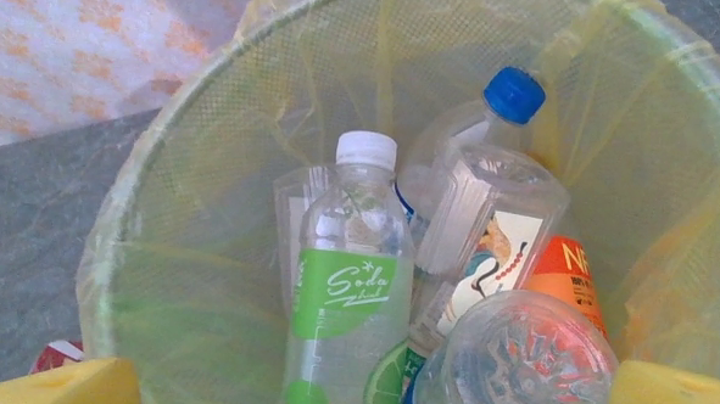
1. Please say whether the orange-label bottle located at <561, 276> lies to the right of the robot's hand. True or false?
true
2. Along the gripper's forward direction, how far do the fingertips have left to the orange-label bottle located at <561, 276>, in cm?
14.0 cm
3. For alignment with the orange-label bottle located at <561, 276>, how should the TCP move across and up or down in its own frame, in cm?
9.9 cm to the right, 7.2 cm down
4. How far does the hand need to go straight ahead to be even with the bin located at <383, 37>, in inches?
8.2 in
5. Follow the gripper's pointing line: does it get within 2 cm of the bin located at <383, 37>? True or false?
false
